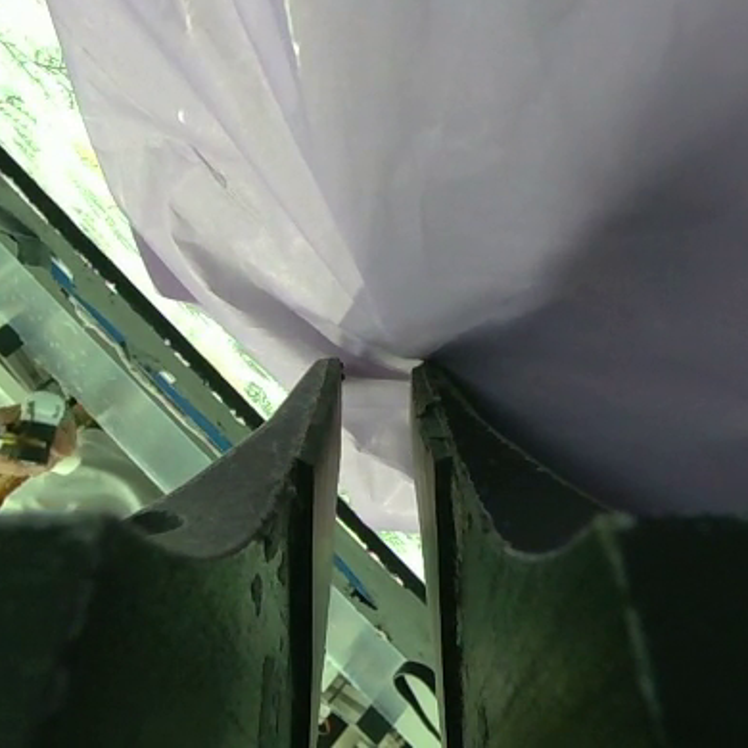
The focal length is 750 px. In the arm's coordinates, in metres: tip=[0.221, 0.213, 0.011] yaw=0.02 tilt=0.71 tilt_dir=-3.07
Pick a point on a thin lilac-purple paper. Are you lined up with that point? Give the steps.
Thin lilac-purple paper: pixel (543, 117)
Going straight down, the gripper lands at: (379, 375)
Gap right in the image: about 0.023 m
Gap up in the image: about 0.076 m
Image right, in the arm's axes = (cos(yaw), sin(yaw)) = (cos(0.02), sin(0.02)) = (1.000, 0.020)
Image up, in the arm's axes = (-sin(yaw), cos(yaw)) = (-0.020, 1.000)
Move = gap right * image right + gap up * image up = 0.023 * (1.000, 0.020) + 0.076 * (-0.020, 1.000) = (0.021, 0.076) m
Goal = tip + move = (0.221, 0.213) + (0.021, 0.076) = (0.242, 0.289) m
Length of the move = sqrt(0.021^2 + 0.076^2) = 0.079 m
Lined up (within 0.02 m)? 0.079 >= 0.02, so no
